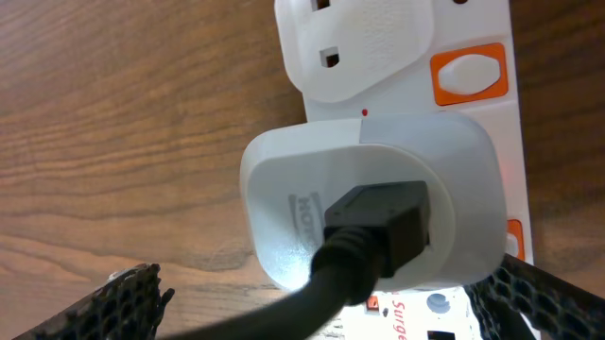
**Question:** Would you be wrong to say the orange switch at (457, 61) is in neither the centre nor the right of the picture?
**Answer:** yes

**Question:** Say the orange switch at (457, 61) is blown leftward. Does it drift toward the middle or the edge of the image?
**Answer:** the middle

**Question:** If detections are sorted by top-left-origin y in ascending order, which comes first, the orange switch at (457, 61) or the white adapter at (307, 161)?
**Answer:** the orange switch

